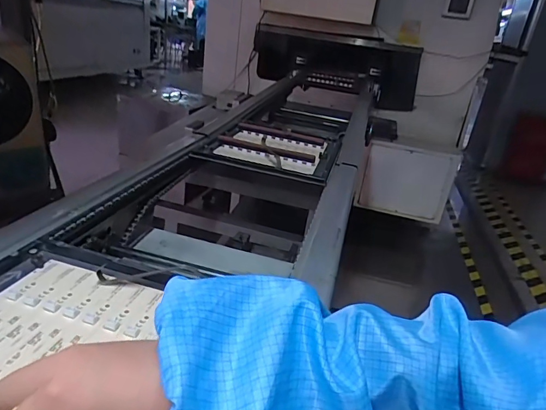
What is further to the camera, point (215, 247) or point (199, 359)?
point (215, 247)

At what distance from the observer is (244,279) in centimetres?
28.0

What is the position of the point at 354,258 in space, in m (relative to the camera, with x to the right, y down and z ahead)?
(0.415, 0.273, 2.087)

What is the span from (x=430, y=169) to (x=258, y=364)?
1.693 metres

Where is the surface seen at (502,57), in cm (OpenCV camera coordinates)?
(89.3, -57.4, 159.7)

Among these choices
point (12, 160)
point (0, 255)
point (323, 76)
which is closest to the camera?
point (0, 255)

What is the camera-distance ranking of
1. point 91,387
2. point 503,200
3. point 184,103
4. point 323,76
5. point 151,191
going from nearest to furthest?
point 91,387
point 151,191
point 323,76
point 184,103
point 503,200

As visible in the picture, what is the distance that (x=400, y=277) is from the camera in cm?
208.7

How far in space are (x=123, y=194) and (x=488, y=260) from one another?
75.46 inches

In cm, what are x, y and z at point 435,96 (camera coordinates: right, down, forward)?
(67.3, -45.0, 169.7)

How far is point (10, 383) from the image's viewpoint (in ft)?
0.746

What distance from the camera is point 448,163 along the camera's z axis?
1.731 metres

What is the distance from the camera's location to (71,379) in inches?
8.41

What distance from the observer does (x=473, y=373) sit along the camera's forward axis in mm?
265

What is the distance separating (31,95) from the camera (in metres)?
0.538

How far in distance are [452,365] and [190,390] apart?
0.189 metres

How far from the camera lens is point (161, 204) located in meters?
1.120

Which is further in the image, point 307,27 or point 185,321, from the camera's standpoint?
point 307,27

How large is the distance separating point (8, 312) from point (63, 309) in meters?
0.044

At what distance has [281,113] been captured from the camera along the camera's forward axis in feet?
4.582

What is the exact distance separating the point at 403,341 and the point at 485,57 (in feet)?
5.404

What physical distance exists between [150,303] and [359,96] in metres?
1.493

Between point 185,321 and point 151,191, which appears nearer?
point 185,321
